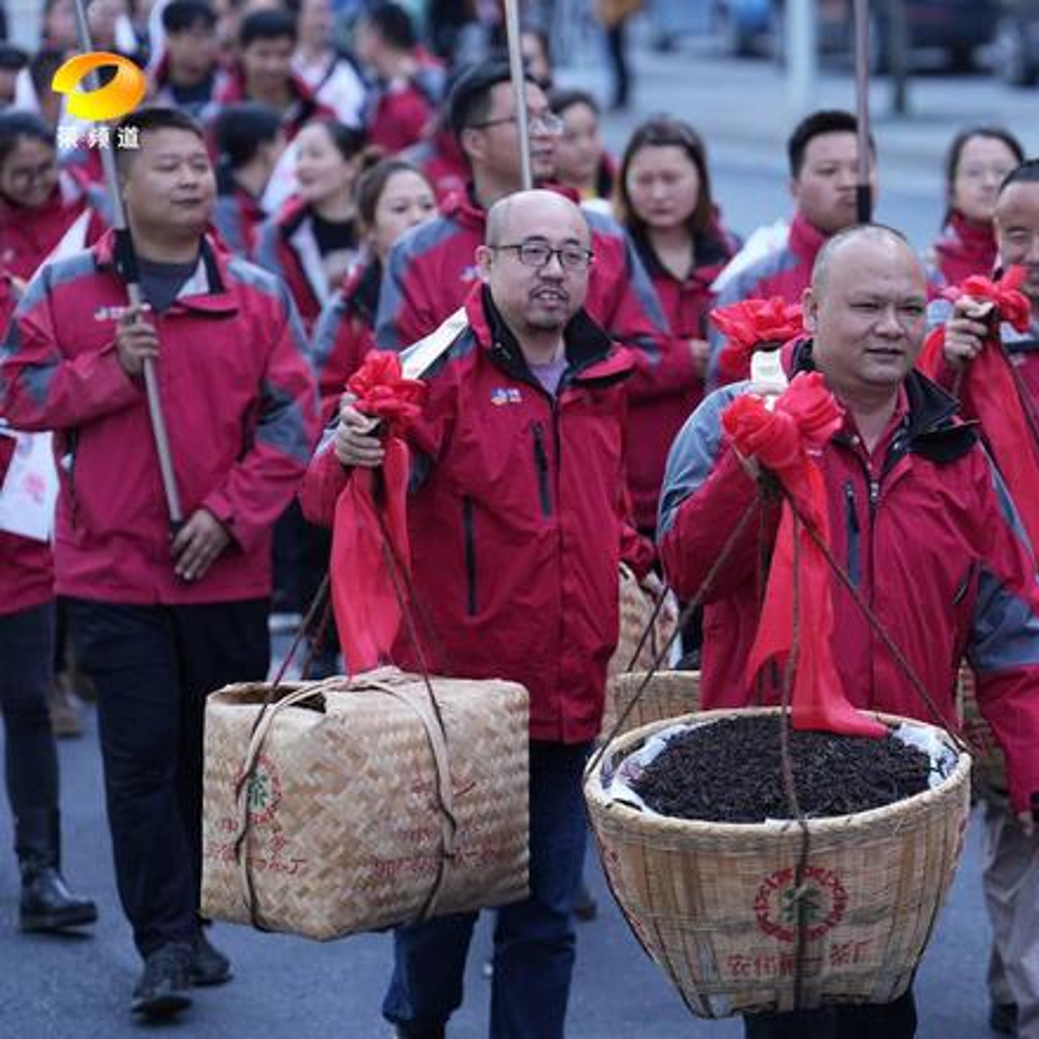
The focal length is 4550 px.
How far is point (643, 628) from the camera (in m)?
11.394
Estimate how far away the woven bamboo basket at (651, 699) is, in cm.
1097.5
